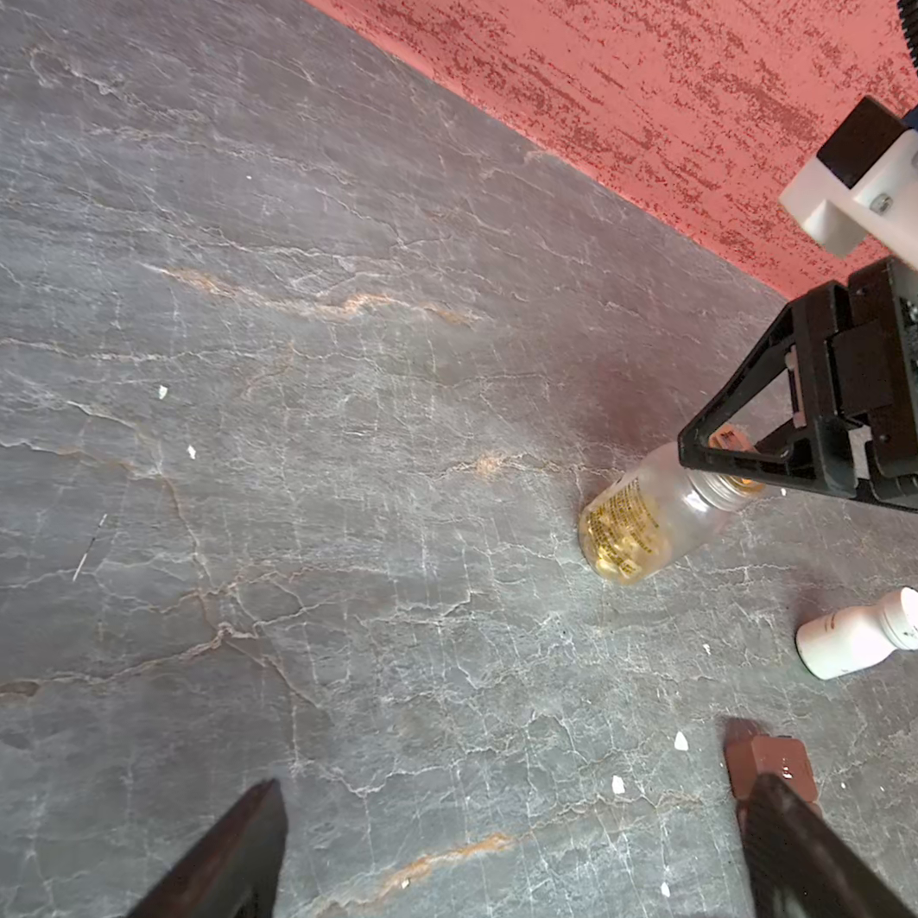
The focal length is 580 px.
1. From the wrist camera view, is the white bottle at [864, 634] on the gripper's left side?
no
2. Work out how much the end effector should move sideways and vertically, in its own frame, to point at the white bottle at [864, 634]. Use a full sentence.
To line the gripper up with the white bottle at [864, 634] in its own frame, it should move 8 in to the right and 6 in down.
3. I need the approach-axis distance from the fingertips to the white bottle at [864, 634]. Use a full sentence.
Counting only the direction the gripper points, the white bottle at [864, 634] is ahead of the jaw tips by 8 in.
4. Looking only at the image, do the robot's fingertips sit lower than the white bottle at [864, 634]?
Yes.
